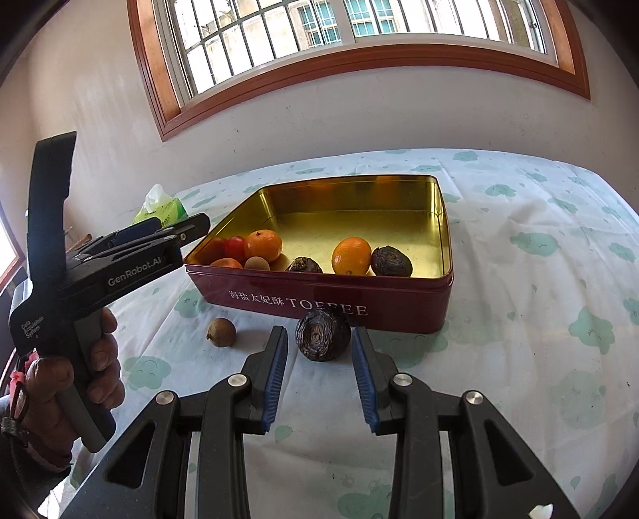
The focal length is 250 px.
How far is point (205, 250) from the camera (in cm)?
24.9
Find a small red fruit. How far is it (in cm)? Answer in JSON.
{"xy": [234, 247], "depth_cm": 27.1}
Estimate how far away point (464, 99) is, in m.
0.443
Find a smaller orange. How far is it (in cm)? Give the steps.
Pixel: (351, 254)
Edge pixels: (332, 255), (370, 256)
Span in pixels = sqrt((370 - 332)^2 + (256 - 255)^2) = 38 px
Real span: about 3.3 cm
Distance from the camera = focal length * real span / span in pixels = 250 * 3.3 / 38 = 21.7 cm
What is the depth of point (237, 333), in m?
0.203
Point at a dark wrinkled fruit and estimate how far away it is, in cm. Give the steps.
Pixel: (322, 334)
Edge pixels: (322, 308), (322, 361)
Span in pixels = 361 - 308 = 53 px
Real span: about 3.5 cm
Distance from the camera = focal length * real span / span in pixels = 250 * 3.5 / 53 = 16.5 cm
